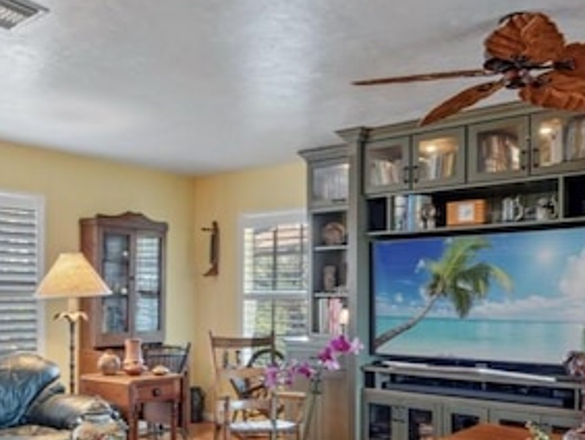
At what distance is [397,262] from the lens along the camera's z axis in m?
4.86

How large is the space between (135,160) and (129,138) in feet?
2.88

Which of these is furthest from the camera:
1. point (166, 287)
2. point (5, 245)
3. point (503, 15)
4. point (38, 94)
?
point (166, 287)

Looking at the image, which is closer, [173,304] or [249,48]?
[249,48]

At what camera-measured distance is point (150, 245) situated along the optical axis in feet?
19.9

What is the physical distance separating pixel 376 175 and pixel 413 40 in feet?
5.71

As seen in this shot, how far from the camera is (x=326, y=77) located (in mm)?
3842

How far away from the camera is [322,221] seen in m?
5.47

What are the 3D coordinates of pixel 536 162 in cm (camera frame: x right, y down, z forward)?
(153, -33, 425)

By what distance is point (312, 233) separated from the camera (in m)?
5.46

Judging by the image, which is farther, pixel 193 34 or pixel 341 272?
pixel 341 272

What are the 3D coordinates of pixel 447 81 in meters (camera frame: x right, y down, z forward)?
(0.89, -0.78, 3.97)

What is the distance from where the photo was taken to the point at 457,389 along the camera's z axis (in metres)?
4.42

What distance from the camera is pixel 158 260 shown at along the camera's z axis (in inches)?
242

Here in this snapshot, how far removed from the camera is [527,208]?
4417 millimetres

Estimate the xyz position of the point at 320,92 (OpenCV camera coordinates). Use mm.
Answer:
(158, -764, 4096)

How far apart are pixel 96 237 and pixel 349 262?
2.26m

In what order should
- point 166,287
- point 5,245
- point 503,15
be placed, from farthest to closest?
point 166,287 > point 5,245 > point 503,15

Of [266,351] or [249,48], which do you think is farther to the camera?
[266,351]

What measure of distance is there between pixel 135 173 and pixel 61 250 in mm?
1163

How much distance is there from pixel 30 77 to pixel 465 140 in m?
2.85

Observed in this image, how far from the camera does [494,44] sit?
2647mm

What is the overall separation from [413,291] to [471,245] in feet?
1.76
